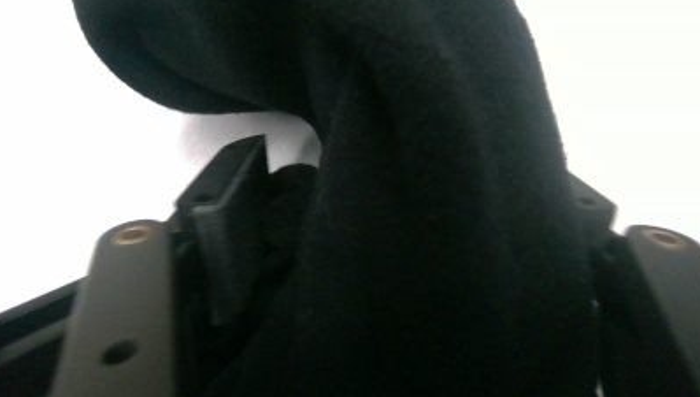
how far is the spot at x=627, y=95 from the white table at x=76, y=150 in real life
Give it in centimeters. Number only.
20.0
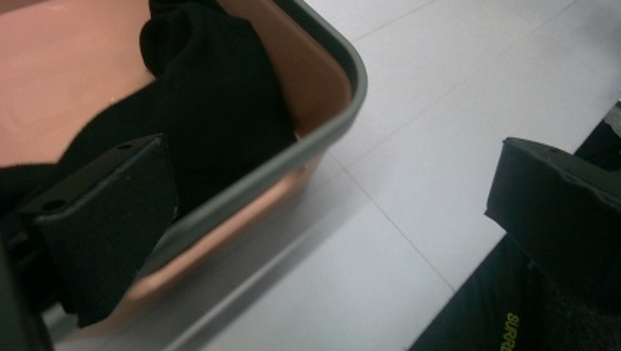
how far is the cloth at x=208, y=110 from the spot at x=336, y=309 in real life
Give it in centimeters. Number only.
12.9
